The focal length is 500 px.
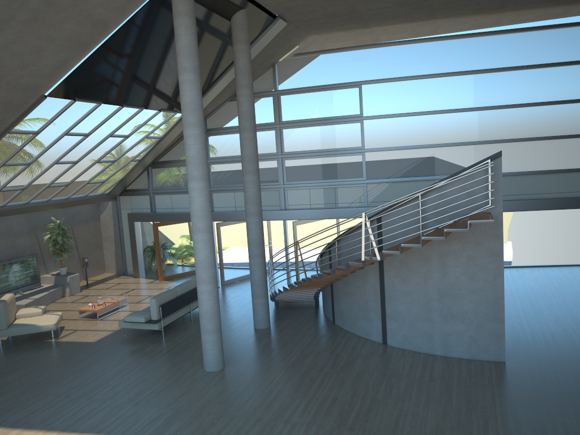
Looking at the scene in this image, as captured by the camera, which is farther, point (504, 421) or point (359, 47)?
point (359, 47)

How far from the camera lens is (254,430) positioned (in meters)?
7.01

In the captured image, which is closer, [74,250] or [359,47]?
[359,47]

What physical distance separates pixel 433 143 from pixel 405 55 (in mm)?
2476

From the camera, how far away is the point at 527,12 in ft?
42.6

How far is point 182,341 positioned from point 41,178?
5949 millimetres

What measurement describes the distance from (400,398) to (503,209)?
24.8 feet

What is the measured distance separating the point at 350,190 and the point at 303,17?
482cm

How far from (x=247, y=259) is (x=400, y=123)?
21.0ft

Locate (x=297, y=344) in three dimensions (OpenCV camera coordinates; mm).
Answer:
(155, 2573, 10211)

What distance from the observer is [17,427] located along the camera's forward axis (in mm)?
7525

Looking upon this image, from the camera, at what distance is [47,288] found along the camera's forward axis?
15290mm

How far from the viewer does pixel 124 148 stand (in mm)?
14195

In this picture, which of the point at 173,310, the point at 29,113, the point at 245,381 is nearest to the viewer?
the point at 245,381

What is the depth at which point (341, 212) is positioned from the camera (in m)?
14.2

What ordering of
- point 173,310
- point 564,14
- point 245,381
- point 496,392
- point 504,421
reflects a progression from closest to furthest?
point 504,421, point 496,392, point 245,381, point 173,310, point 564,14

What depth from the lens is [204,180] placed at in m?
8.79

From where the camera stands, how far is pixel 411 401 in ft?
24.8

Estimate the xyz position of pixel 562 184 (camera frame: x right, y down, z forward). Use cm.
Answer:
(722, -88, 1329)

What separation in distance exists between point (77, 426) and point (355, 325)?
5517mm

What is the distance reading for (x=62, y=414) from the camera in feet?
25.8

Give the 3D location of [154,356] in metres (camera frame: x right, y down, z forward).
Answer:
(-2.70, 2.78, 10.04)

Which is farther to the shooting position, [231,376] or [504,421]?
[231,376]
